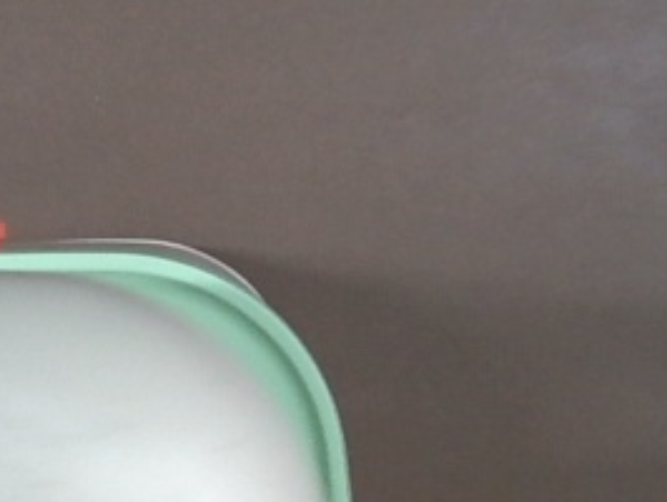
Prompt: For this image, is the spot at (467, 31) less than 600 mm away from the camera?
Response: yes

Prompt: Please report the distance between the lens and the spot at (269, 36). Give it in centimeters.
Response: 39.3 cm

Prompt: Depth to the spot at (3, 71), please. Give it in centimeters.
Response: 38.1 cm

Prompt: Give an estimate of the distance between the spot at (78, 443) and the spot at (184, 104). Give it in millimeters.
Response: 255 mm

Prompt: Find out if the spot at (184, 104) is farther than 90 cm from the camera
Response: no

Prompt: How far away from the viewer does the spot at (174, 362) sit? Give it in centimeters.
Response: 16.1 cm

